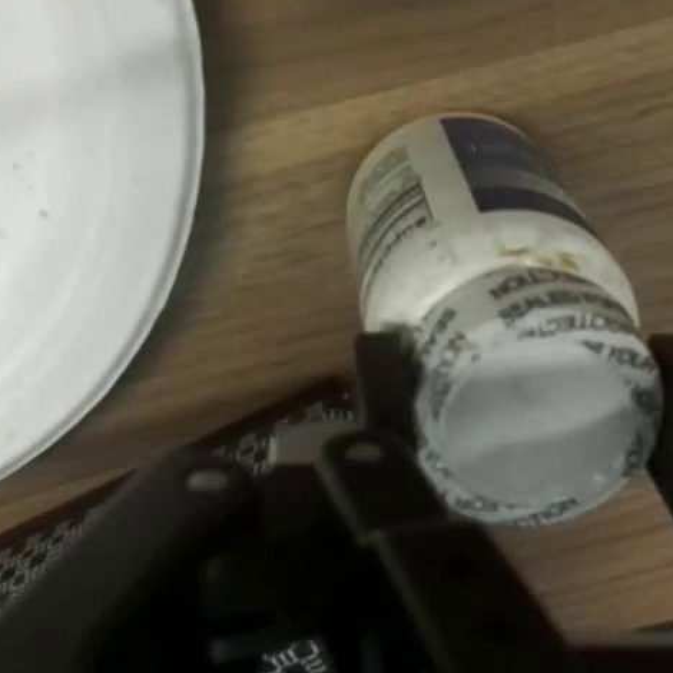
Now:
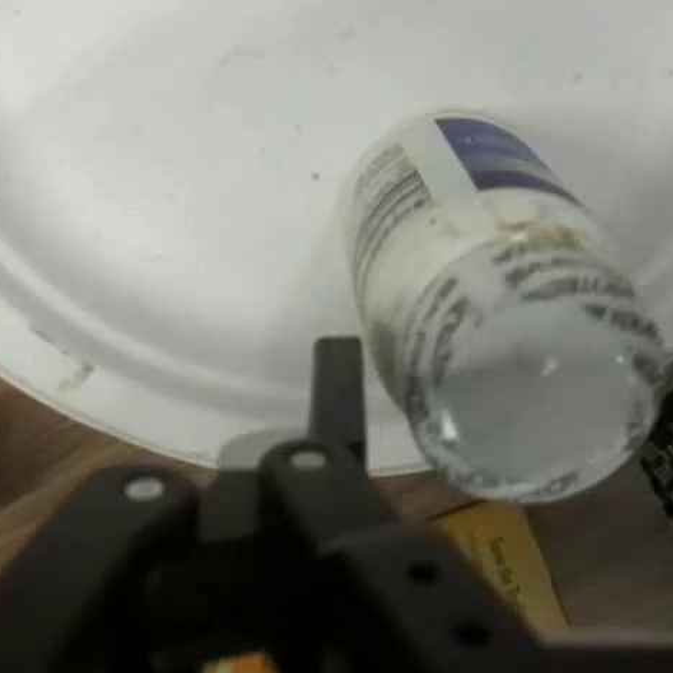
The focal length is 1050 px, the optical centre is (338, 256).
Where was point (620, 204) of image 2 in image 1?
out of view
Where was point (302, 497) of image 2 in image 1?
on the gripper
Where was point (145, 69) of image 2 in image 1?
out of view
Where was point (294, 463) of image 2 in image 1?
on the gripper
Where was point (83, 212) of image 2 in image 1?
out of view
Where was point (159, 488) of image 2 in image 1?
on the gripper
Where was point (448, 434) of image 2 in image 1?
moved
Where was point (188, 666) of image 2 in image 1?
on the gripper
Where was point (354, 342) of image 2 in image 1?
on the gripper
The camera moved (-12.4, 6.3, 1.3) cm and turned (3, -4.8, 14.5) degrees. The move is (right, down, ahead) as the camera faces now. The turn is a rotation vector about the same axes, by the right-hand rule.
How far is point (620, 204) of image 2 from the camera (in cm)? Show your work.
In image 1: out of view, so can't triangulate
Depth ~ 23.1 cm
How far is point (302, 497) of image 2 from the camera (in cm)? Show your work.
In image 1: it moves with the camera, so can't triangulate
Depth ~ 11.6 cm
